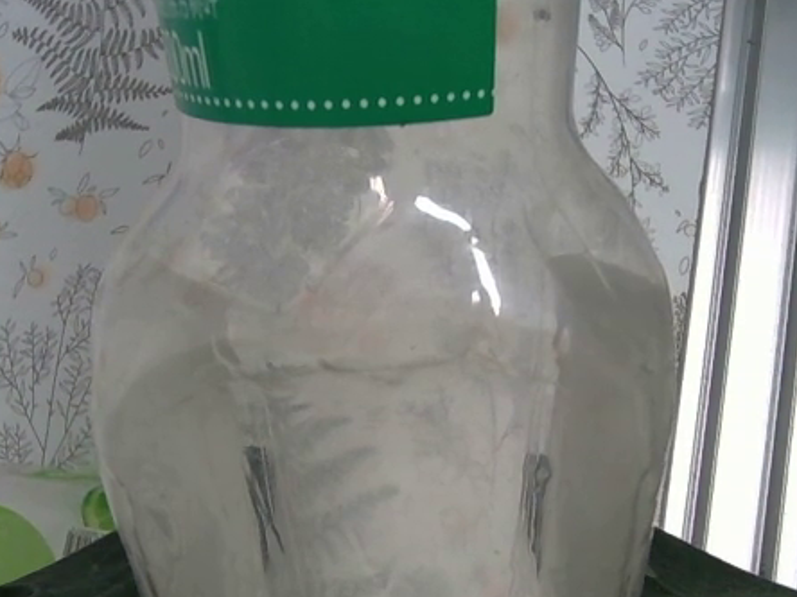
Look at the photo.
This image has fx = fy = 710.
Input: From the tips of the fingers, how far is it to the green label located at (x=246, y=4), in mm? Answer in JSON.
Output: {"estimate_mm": 110}
